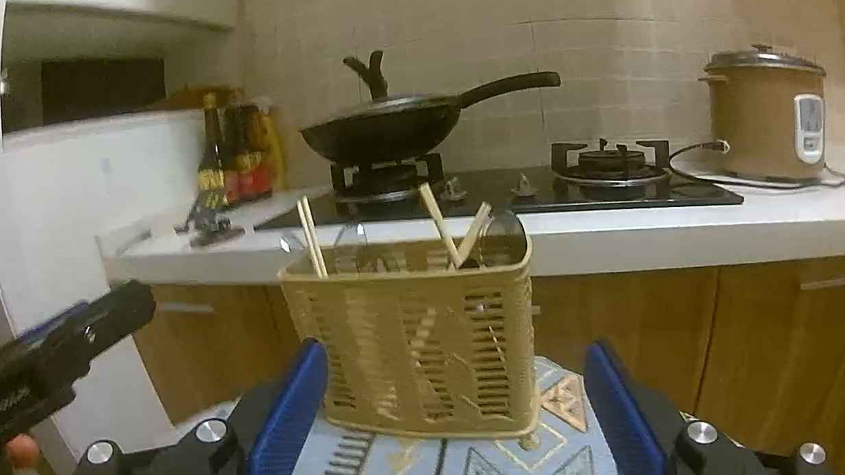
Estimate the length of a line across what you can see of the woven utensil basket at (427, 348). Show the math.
True size ≈ 16.2 cm
Edge pixels: (404, 242), (414, 436)
Size in pixels = √((414 - 404)² + (436 - 242)²) = 194 px
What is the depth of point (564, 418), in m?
0.317
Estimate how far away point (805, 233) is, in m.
0.394
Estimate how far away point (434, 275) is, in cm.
26.6
